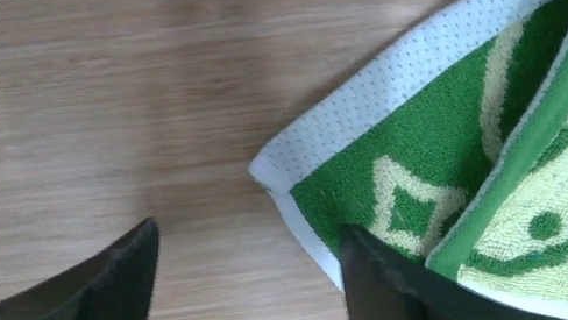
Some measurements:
The depth at the green towel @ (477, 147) is 6 in.
The lateral correction needed for the green towel is to the right.
